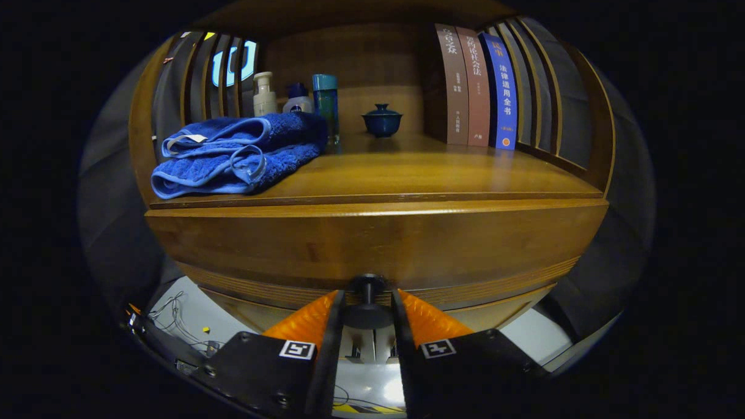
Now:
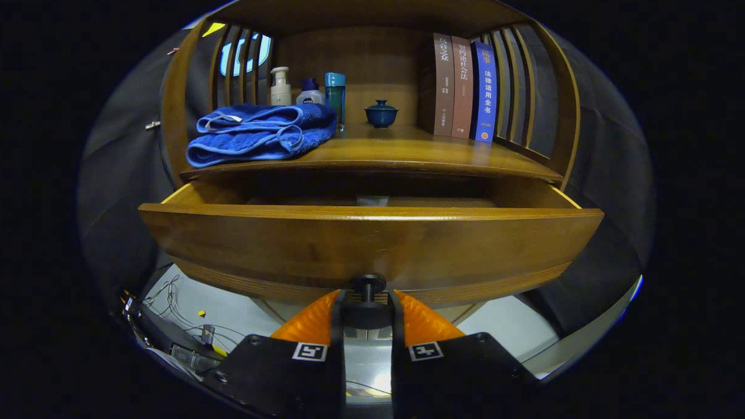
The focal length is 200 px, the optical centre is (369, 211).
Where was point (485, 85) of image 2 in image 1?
[502, 82]
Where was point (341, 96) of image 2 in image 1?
[333, 102]
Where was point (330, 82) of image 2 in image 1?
[318, 85]
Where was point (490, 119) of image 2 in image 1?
[511, 122]
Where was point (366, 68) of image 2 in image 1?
[363, 69]
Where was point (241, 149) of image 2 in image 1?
[198, 180]
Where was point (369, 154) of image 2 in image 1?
[361, 181]
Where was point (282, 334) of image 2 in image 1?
on the gripper
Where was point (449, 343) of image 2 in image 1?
on the gripper
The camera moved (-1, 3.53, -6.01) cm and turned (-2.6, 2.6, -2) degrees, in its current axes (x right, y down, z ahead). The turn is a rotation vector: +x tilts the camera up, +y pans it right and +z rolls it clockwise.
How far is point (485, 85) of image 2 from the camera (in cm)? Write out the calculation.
Same point in image 1: (502, 82)
Lens distortion: too large to triangulate
Estimated depth ~ 24.4 cm
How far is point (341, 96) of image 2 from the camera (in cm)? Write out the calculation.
Same point in image 1: (333, 102)
Lens distortion: too large to triangulate
Estimated depth ~ 32.5 cm
